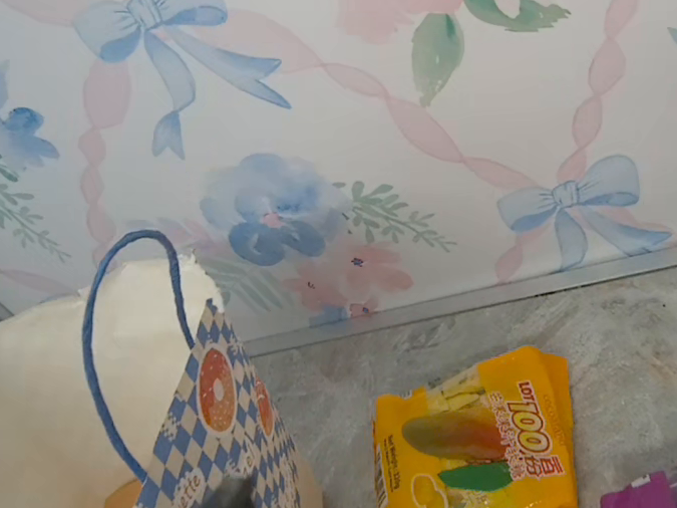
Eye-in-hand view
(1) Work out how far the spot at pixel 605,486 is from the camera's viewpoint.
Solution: Estimated at 531 mm.
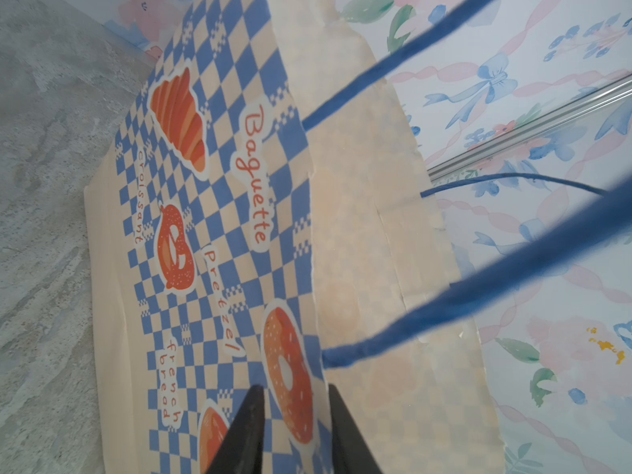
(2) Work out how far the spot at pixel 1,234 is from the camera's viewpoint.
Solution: Estimated at 205 mm.
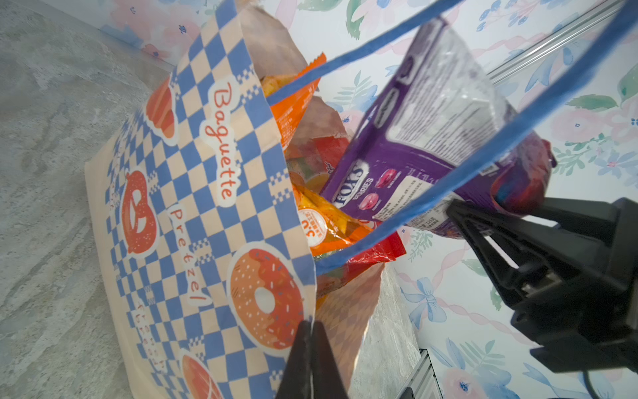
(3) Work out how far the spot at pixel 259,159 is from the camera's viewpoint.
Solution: Estimated at 99 mm.
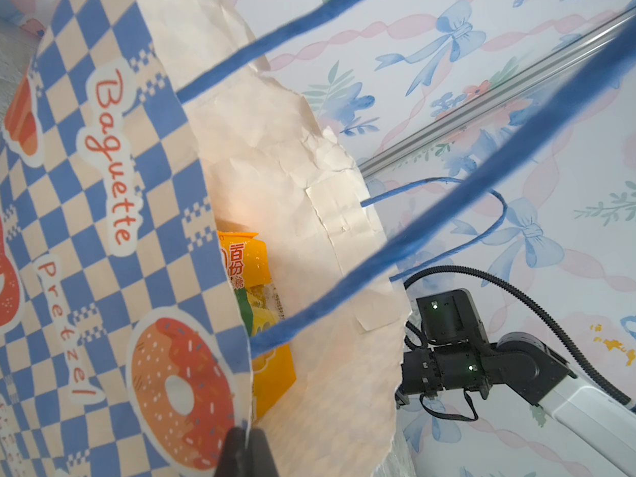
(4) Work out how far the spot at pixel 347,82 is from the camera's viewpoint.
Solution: Estimated at 692 mm.
